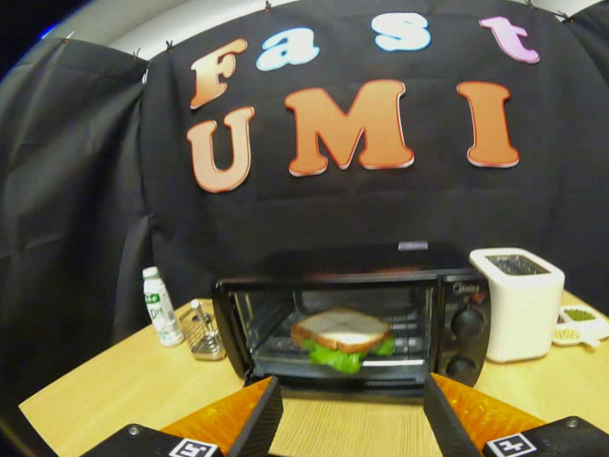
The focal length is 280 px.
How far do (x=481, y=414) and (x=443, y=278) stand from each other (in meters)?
0.187

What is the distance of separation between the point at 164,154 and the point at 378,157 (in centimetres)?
72.9

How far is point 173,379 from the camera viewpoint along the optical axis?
38.0cm

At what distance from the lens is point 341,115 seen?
2.335 feet

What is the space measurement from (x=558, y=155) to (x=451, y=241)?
17.23 inches

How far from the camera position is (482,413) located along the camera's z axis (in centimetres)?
7.6

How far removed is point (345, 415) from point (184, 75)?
1.247 metres

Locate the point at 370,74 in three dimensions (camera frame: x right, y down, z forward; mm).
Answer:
(157, -501, 673)

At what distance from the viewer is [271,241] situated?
814 millimetres

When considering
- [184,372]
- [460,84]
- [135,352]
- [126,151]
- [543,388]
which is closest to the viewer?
[543,388]

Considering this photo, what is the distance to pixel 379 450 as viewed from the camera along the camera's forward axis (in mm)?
204

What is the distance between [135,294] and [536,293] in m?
1.108

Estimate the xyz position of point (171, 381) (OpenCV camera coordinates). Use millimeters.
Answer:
(-238, 278, 375)

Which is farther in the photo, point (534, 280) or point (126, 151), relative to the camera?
point (126, 151)

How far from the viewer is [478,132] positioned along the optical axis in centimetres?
59.8

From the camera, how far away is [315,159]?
748 millimetres

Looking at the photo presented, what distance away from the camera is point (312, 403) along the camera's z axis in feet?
0.979

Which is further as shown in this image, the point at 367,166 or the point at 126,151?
the point at 126,151

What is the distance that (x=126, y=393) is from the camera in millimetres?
341

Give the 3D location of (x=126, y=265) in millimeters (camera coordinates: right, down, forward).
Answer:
(-649, 122, 877)

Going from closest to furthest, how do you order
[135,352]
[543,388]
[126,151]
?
1. [543,388]
2. [135,352]
3. [126,151]

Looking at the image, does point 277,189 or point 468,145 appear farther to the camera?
point 277,189

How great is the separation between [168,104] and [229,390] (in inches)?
41.04
